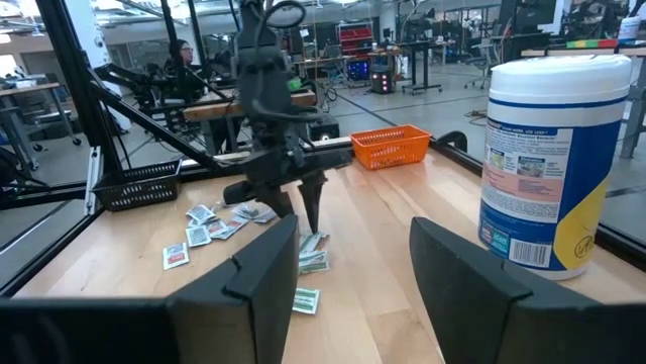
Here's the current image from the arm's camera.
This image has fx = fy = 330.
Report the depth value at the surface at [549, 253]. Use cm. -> 33.1 cm
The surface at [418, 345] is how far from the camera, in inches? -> 11.1 in
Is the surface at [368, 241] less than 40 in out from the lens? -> Yes
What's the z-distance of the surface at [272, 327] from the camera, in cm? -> 7.4 cm
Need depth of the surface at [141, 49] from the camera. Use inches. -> 174.7 in
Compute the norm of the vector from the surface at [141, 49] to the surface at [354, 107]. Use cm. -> 301.7 cm
